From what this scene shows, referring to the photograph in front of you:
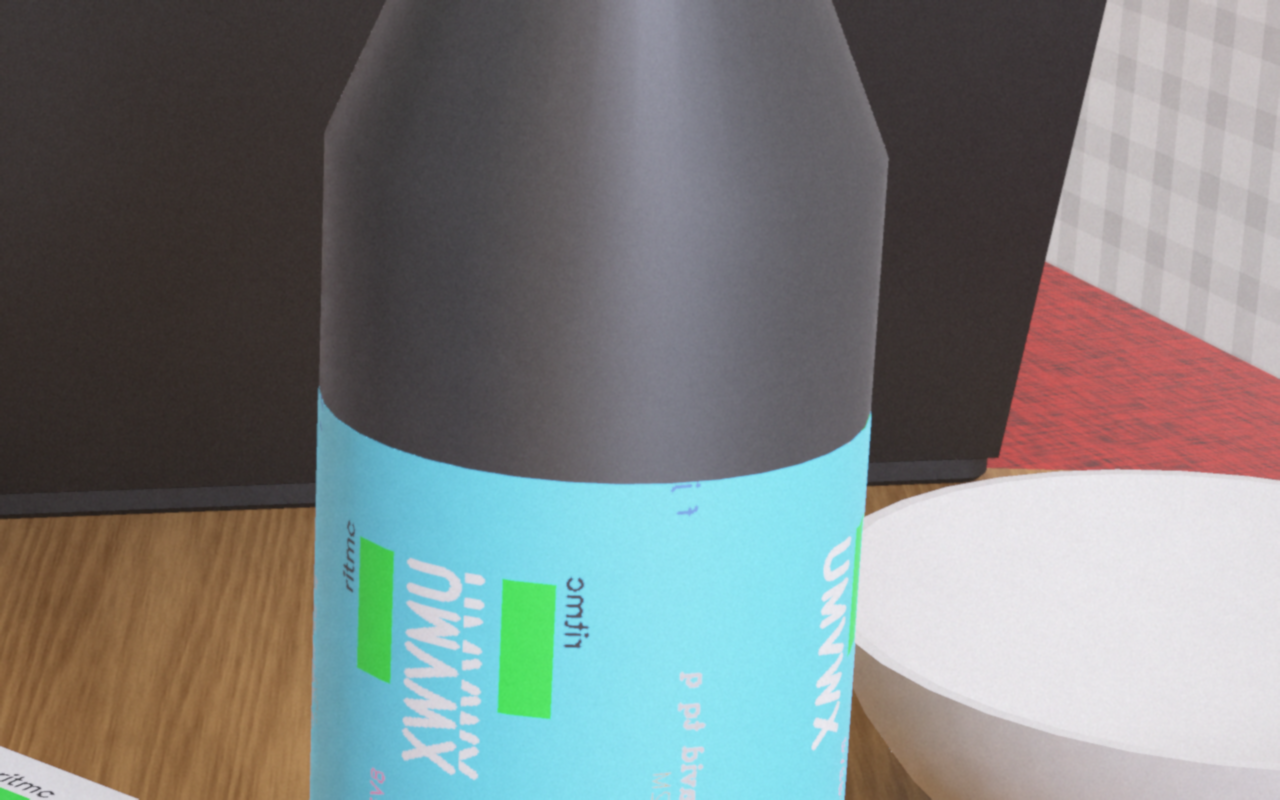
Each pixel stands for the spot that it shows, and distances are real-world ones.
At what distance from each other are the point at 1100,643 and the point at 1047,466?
188 millimetres

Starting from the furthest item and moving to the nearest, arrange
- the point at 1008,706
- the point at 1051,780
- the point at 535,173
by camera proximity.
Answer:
the point at 1008,706 > the point at 1051,780 > the point at 535,173

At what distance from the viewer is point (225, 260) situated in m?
0.841

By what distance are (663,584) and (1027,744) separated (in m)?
0.194

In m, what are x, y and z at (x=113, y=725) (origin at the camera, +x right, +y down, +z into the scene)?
(-0.111, 0.068, 0.758)

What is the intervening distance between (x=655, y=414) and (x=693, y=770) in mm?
51

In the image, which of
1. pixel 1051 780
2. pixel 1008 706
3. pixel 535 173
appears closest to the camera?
pixel 535 173

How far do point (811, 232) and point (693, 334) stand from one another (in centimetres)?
2.1

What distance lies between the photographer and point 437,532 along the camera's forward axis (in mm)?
470

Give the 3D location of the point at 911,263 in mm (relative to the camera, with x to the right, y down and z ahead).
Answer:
(67, -34, 886)

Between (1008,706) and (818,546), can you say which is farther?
(1008,706)

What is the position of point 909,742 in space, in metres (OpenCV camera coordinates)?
(0.050, 0.064, 0.675)

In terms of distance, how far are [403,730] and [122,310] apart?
37.9 centimetres

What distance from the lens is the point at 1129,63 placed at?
132.2cm

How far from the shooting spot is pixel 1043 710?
75.9 cm

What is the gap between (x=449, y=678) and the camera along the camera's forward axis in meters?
0.474

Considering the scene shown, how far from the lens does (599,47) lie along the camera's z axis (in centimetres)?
45.3

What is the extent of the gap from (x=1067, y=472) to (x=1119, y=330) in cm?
31.0

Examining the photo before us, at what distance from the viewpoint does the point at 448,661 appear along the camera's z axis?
47.4cm

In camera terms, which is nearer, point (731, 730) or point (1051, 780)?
point (731, 730)

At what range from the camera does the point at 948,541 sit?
2.497ft

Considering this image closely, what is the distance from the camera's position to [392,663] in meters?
0.480
